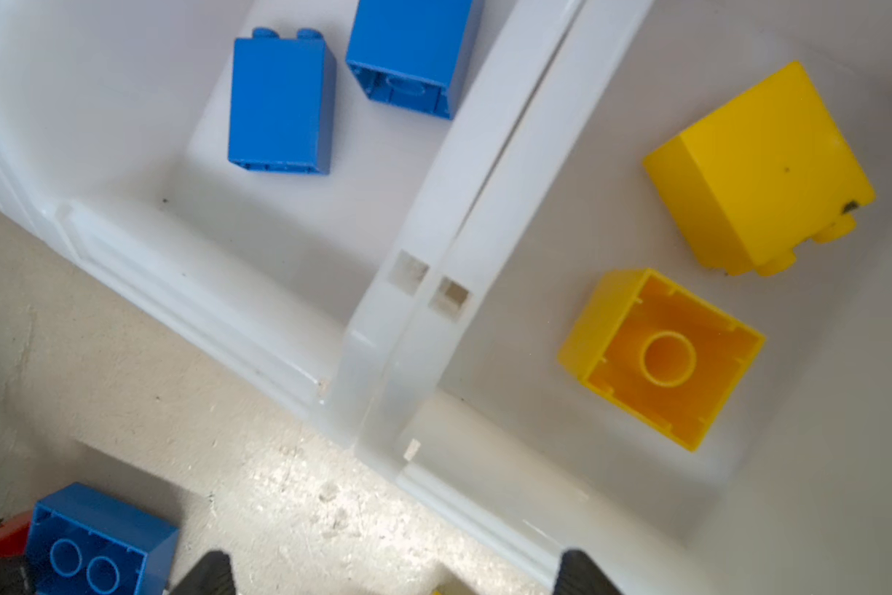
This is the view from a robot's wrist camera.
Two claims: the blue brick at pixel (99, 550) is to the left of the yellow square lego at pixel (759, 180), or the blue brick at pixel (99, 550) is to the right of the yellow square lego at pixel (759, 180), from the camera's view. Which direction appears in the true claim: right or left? left
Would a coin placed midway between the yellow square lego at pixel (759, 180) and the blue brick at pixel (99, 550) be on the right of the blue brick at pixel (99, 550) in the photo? yes
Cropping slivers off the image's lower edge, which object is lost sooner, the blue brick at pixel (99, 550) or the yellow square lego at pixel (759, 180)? the blue brick
